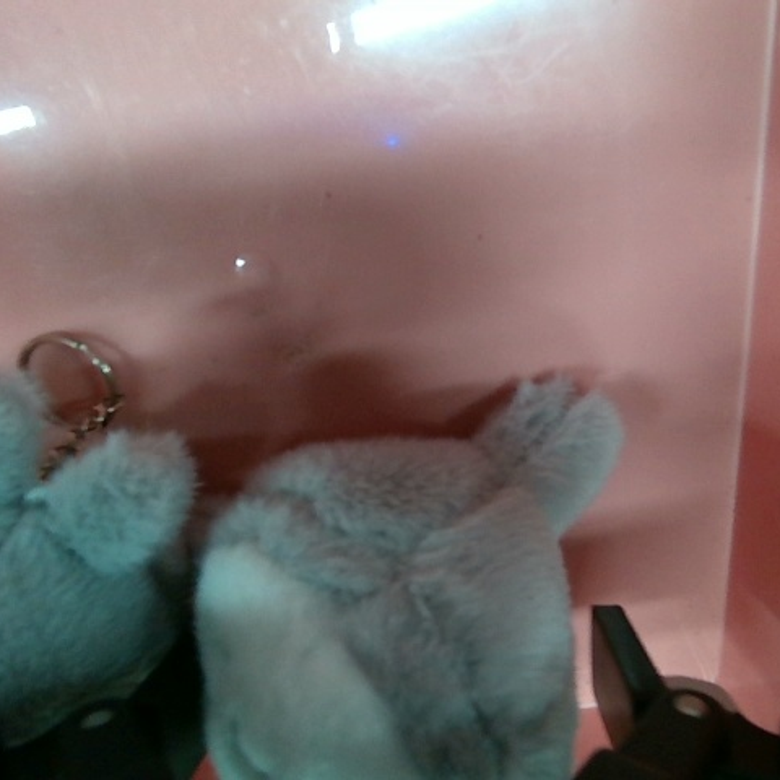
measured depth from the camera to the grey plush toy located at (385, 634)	10.6 centimetres
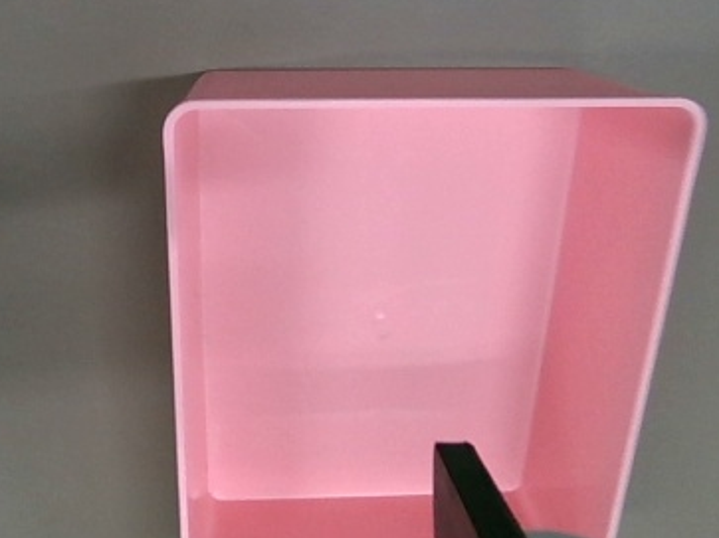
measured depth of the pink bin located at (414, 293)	47.5 centimetres
